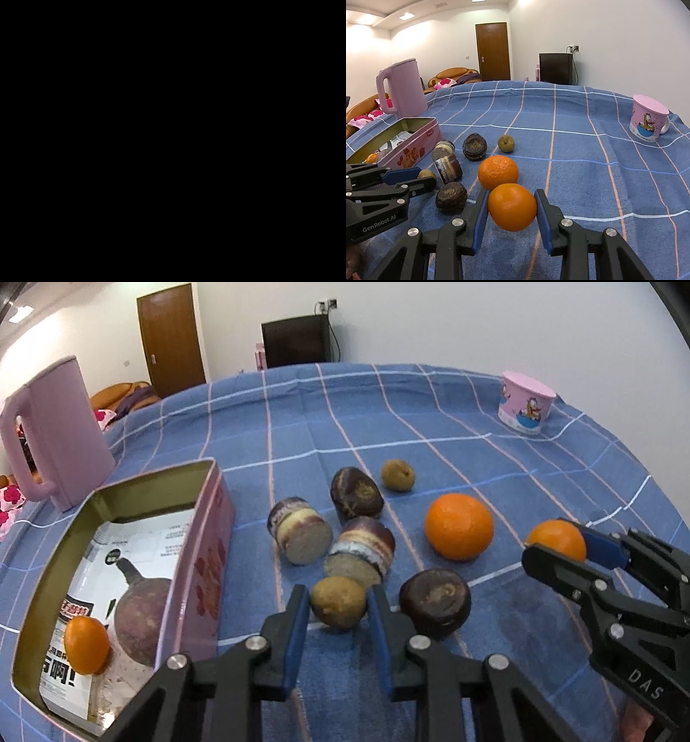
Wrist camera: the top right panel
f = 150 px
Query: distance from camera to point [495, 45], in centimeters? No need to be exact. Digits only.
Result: 374
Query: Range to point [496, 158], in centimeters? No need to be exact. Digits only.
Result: 17
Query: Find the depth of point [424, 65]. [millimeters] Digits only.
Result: 3326
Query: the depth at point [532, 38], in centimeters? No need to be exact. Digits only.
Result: 240
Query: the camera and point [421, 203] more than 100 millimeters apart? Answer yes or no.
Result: yes
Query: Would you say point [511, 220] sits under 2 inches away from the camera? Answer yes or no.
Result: no
